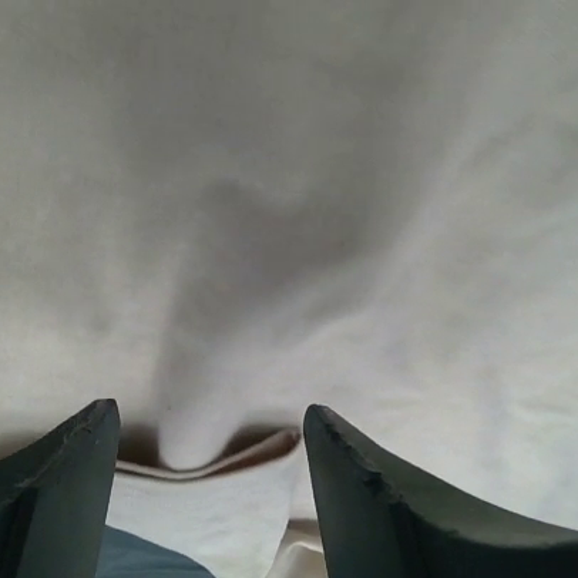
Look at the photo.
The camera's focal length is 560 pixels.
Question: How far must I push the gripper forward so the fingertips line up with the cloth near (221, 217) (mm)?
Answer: 26 millimetres.

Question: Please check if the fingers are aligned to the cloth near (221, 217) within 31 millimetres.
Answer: No.

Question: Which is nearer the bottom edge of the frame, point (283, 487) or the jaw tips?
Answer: Point (283, 487).

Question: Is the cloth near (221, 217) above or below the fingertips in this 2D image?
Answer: Above.

